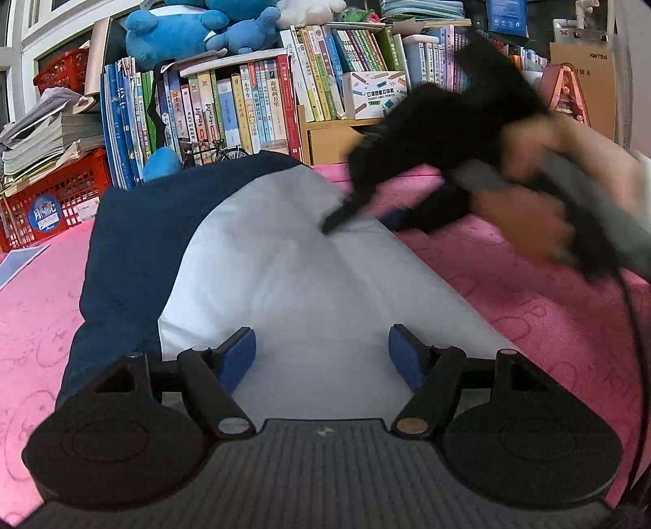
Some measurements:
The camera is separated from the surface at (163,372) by 8.1 cm.
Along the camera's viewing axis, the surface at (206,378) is 7.8 cm out.
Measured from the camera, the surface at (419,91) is 12.5 cm away.
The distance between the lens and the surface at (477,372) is 8.0 cm.
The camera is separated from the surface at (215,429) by 5.8 cm.
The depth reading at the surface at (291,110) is 49.1 cm.
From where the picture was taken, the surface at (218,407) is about 6.6 cm away.
